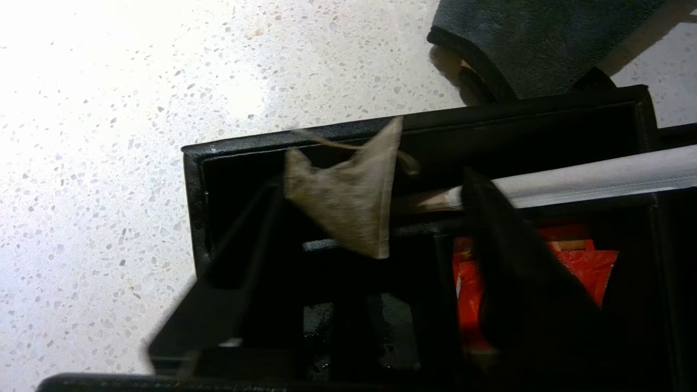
[request] Under 60 cm from the camera, the spot at pixel 146,40? True or false?
[reply] True.
[request] Between the spot at pixel 367,24 and the spot at pixel 446,162, what's the distance?
[reply] 14.4 cm or so.
[request] Say the depth of the spot at pixel 26,195.
[reply] About 20.7 cm.
[request] how far behind the spot at pixel 484,146, depth-wise, is the spot at pixel 367,24?
[reply] The spot at pixel 367,24 sits 10.5 cm further back.
[request] Judging by depth only, is the spot at pixel 129,350 nearer to the viewer than the spot at pixel 446,162? True or false?
[reply] False.
[request] What distance separates the spot at pixel 35,262 from the camera?
[reply] Its depth is about 19.7 cm.
[request] how far is the spot at pixel 26,195 from the spot at pixel 35,262 in real life
[reply] That's roughly 4.1 cm.
